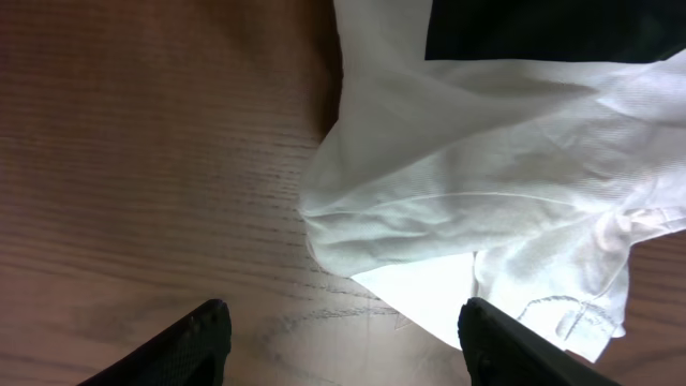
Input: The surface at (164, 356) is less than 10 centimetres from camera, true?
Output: Yes
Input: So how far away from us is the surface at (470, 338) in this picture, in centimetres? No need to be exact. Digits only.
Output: 9
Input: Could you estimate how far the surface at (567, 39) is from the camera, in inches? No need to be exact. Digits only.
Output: 4
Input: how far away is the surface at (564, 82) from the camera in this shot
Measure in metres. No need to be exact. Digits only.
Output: 0.12
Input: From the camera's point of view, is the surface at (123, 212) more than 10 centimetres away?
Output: Yes
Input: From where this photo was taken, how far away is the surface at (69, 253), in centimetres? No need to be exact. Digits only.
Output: 19
